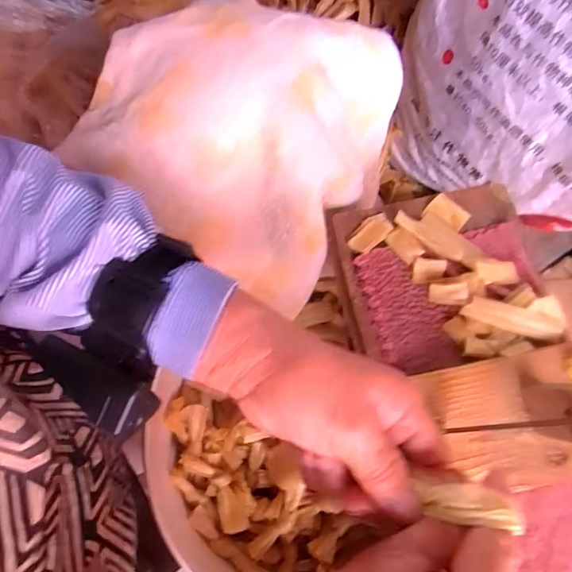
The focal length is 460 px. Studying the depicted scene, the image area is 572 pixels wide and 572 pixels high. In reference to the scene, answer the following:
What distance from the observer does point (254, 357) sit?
226 mm

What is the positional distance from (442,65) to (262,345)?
47.7cm

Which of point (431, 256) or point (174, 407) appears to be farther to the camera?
point (174, 407)

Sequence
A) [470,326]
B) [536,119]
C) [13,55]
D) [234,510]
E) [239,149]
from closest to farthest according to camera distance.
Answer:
1. [239,149]
2. [470,326]
3. [234,510]
4. [536,119]
5. [13,55]

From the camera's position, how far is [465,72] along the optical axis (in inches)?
20.55

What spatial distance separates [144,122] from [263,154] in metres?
0.079

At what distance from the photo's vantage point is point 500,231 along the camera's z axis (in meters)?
0.383

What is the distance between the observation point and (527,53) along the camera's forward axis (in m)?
0.459

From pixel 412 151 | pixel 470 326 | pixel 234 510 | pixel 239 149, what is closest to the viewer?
pixel 239 149

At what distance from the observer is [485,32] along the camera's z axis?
480 mm

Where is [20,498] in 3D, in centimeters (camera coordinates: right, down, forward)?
(-12.2, 9.8, 21.3)

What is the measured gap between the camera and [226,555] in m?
0.388

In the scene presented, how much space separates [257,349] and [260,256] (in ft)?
0.493

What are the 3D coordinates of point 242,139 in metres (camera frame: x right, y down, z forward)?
(-0.028, -0.094, 0.298)

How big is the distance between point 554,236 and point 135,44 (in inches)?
26.23

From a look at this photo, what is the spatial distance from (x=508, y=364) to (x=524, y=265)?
3.51 inches

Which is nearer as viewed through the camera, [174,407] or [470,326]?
[470,326]

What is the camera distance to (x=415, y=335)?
35.9 centimetres

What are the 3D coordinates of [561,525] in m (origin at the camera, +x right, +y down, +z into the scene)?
(0.194, 0.169, 0.327)

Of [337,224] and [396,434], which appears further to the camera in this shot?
[337,224]

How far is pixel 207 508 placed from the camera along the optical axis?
404mm

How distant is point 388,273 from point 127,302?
20.9cm

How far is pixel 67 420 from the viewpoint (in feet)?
1.012
